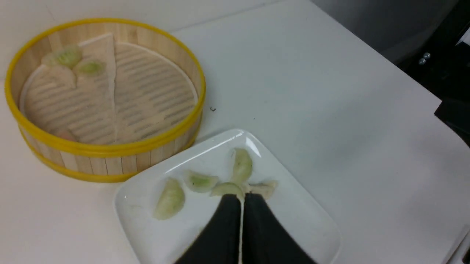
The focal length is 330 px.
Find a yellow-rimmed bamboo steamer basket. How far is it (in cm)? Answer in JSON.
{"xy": [92, 160], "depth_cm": 40.0}
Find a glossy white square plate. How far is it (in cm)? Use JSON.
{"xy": [160, 238], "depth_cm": 40.3}
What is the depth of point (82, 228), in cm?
39.8
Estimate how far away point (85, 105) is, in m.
0.470
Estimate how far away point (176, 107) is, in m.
0.510
